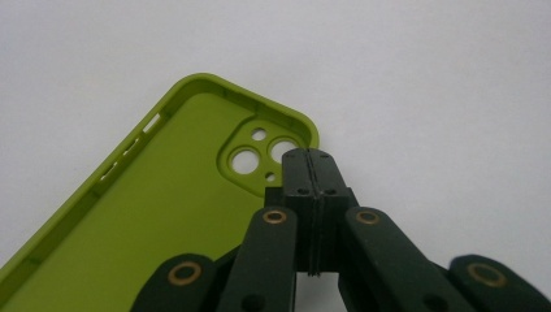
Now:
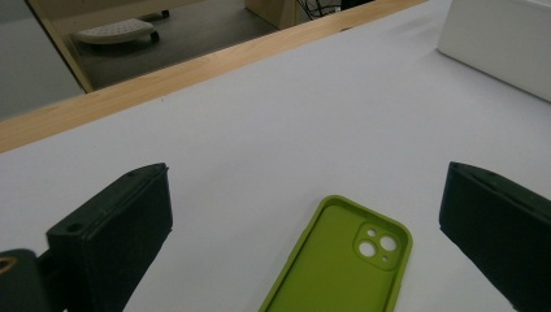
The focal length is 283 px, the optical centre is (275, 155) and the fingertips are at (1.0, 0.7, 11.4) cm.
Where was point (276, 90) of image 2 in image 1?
out of view
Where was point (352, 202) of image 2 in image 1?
[232, 84]
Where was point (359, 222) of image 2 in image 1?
[240, 119]
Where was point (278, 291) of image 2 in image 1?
[69, 228]
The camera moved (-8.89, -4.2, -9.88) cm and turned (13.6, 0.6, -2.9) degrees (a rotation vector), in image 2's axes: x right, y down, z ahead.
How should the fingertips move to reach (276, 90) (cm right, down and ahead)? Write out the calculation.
Same point in image 1: out of view, so can't triangulate
Depth by eye ~ 36.5 cm
Right of the camera = (x - centre x) * depth / focal length = (276 - 275) * 36.5 / 283 = 0.1 cm
Down from the camera = (y - centre y) * depth / focal length = (90 - 155) * 36.5 / 283 = -8.4 cm
From the fingertips = (right, down, depth) - fingertips = (0.1, -8.4, 36.5) - (1.0, 0.7, 11.4) = (-0.9, -9.1, 25.1) cm
Between the fingers? no
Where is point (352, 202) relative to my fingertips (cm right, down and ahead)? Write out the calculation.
Same point in image 1: (232, 84)
Lens distortion: small
Without the rotation = (232, 84) rotated by (-13.6, -0.6, 2.9) degrees = (232, 150)
Shift in x = 232 - 352 = -120 px
Pixels from centre = 232 - 275 = -43 px
Depth = (focal length * move right - pixels from centre * move ahead) / shift = (283 * (-8.89) - (-43) * (-9.88)) / (-120) = (-2515.87 - 424.84) / (-120) = -2940.71 / (-120) = 24.5 cm
Right of the camera = (x - centre x) * depth / focal length = (352 - 275) * 24.5 / 283 = 6.7 cm
Down from the camera = (y - centre y) * depth / focal length = (202 - 155) * 24.5 / 283 = 4.1 cm
From the fingertips = (right, down, depth) - fingertips = (6.7, 4.1, 24.5) - (1.0, 0.7, 11.4) = (5.7, 3.4, 13.1) cm
Between the fingers? no
